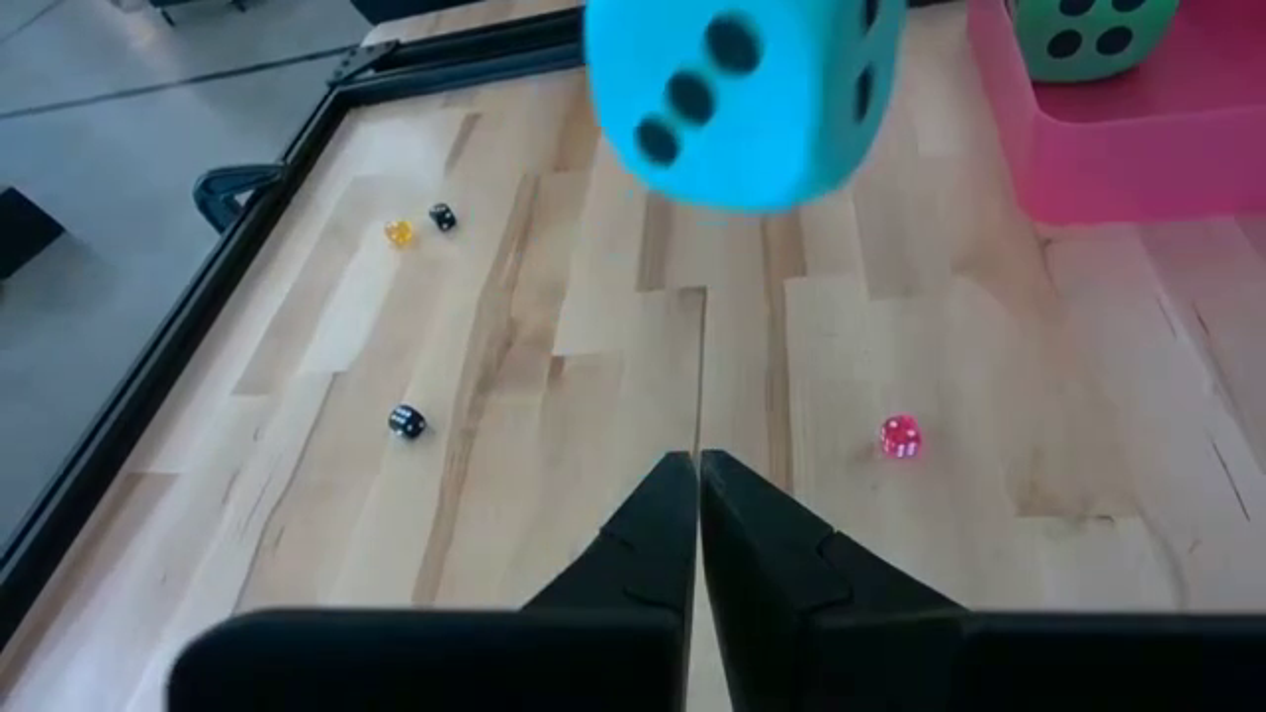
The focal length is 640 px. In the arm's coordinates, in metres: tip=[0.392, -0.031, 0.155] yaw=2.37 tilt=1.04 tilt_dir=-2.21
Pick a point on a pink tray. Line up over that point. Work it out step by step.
Pink tray: at (1136, 147)
Spot straight below the gripper: (768, 689)
Offset right in the image ≈ 0.199 m
Offset up in the image ≈ 0.206 m
Image right, in the arm's axes = (cos(yaw), sin(yaw)) = (cos(2.37), sin(2.37)) = (-0.717, 0.697)
Image up, in the arm's axes = (-sin(yaw), cos(yaw)) = (-0.697, -0.717)
Move = offset right × image right + offset up × image up = 0.199 × (-0.717, 0.697) + 0.206 × (-0.697, -0.717) = (-0.286, -0.009) m
Goal = tip + move = (0.392, -0.031) + (-0.286, -0.009) = (0.106, -0.040) m
Distance to move = √((-0.286)² + (-0.009)²) = 0.286 m
Already lined up (within 0.02 m)? 0.286 ≥ 0.02, so no
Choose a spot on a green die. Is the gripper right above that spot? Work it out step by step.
Green die: at (1088, 38)
Spot straight below the gripper: (768, 689)
Offset right in the image ≈ 0.234 m
Offset up in the image ≈ 0.332 m
Image right, in the arm's axes = (cos(yaw), sin(yaw)) = (cos(2.37), sin(2.37)) = (-0.717, 0.697)
Image up, in the arm's axes = (-sin(yaw), cos(yaw)) = (-0.697, -0.717)
Move = offset right × image right + offset up × image up = 0.234 × (-0.717, 0.697) + 0.332 × (-0.697, -0.717) = (-0.399, -0.075) m
Goal = tip + move = (0.392, -0.031) + (-0.399, -0.075) = (-0.007, -0.106) m
Distance to move = √((-0.399)² + (-0.075)²) = 0.406 m
Lined up (within 0.02 m)? 0.406 ≥ 0.02, so no
